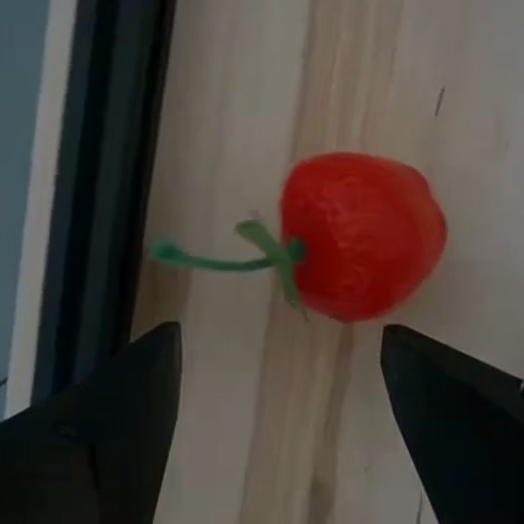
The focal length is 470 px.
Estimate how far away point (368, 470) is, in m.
0.14
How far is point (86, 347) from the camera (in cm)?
13.7
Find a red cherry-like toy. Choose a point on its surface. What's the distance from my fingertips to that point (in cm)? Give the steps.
Where the fingertips would meet: at (282, 348), depth ≈ 11.0 cm
Red cherry-like toy: at (361, 237), depth ≈ 9.9 cm
Forward = object depth − fingertip depth = 9.9 − 11.0 = -1.1 cm
Right of the fingertips ≈ 1.6 cm
Down from the fingertips ≈ -2.5 cm
Distance = √(forward² + right² + down²) = √((-1.1)² + 1.6² + (-2.5)²) = 3.2 cm
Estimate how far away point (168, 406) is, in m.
0.09
